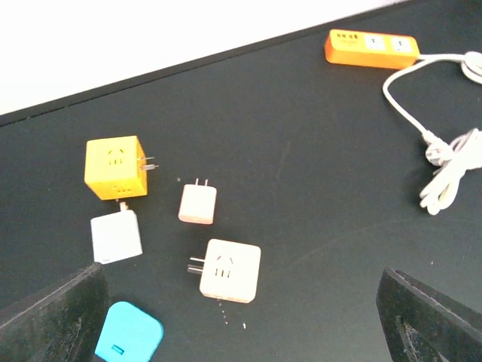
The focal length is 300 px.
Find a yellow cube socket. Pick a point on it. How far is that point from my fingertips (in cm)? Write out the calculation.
Where the fingertips would meet: at (243, 285), depth ≈ 9.6 cm
Yellow cube socket: at (114, 167), depth ≈ 34.7 cm
Ahead = object depth − fingertip depth = 34.7 − 9.6 = 25.1 cm
Right of the fingertips ≈ -15.0 cm
Down from the fingertips ≈ -5.1 cm
Distance = √(ahead² + right² + down²) = √(25.1² + (-15.0)² + (-5.1)²) = 29.7 cm
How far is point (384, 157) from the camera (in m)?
0.450
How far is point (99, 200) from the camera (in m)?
0.392
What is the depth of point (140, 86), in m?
0.481
